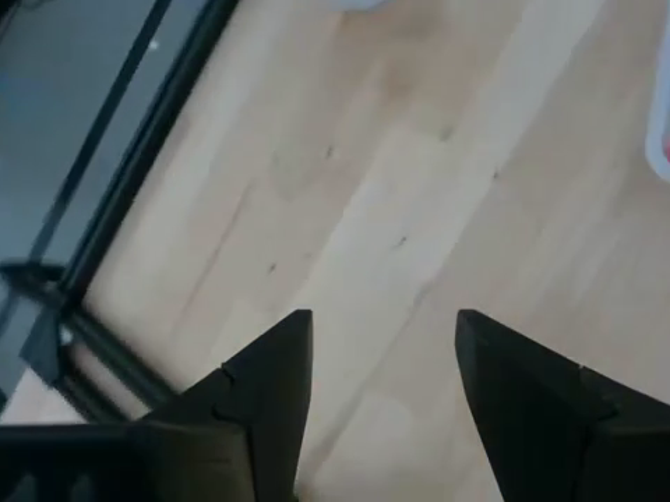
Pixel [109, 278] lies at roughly 46 cm from the camera.
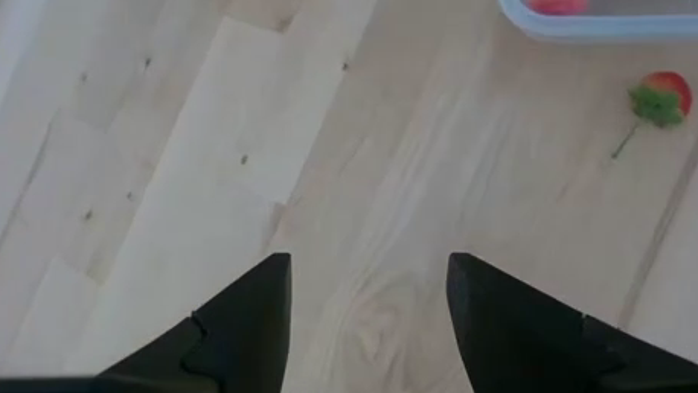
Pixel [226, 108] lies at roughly 31 cm from the camera.
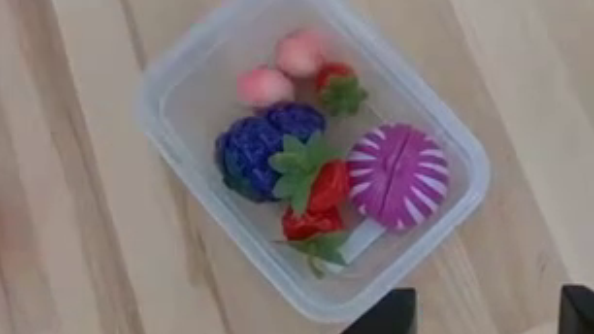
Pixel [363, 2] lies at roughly 39 cm from the camera.
